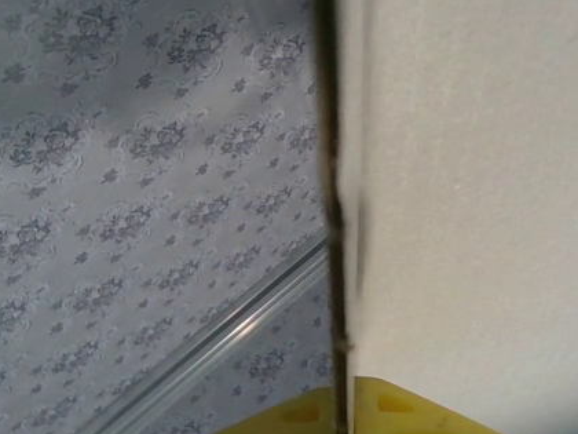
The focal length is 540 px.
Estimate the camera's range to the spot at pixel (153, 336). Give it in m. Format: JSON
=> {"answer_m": 0.637}
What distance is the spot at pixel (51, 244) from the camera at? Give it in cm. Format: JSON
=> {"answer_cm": 45.6}
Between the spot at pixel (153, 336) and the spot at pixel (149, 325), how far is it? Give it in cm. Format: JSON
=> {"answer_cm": 2.6}
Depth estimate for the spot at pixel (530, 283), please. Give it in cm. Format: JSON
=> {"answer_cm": 11.2}
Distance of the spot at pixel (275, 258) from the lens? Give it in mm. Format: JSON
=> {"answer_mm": 695}
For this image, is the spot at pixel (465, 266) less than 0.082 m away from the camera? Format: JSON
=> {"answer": false}
